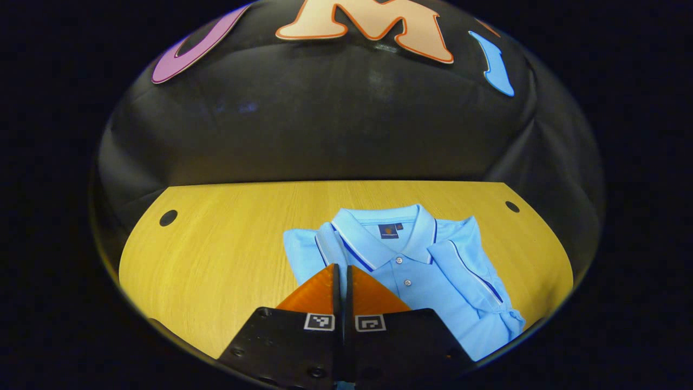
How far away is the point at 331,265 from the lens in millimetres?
138

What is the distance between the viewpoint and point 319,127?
0.275 m

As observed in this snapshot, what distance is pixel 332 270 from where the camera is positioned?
13.0cm

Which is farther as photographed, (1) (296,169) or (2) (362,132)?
(1) (296,169)

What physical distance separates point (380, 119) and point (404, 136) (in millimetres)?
64

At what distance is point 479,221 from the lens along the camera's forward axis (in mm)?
257

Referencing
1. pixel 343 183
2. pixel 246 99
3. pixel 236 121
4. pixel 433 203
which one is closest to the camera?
pixel 246 99

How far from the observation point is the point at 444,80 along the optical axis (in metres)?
0.220

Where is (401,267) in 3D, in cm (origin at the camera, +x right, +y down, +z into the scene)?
(6.6, 9.5, 18.5)

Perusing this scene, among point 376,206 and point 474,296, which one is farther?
point 376,206

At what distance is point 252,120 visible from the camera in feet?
0.790

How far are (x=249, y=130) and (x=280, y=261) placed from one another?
252mm

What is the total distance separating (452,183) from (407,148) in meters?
0.174

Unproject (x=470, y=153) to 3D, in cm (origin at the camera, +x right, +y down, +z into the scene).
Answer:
(31.9, -12.9, 34.5)

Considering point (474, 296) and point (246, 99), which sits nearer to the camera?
point (474, 296)

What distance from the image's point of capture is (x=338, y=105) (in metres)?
0.251

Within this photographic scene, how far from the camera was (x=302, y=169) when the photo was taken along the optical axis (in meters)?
0.332

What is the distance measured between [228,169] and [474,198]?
553mm

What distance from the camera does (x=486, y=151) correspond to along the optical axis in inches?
13.63

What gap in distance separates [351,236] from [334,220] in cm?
3.8

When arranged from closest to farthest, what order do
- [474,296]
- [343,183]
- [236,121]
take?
1. [474,296]
2. [236,121]
3. [343,183]

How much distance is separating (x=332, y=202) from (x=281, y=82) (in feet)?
0.819

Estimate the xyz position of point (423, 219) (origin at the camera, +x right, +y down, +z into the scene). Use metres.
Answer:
(0.122, 0.038, 0.251)
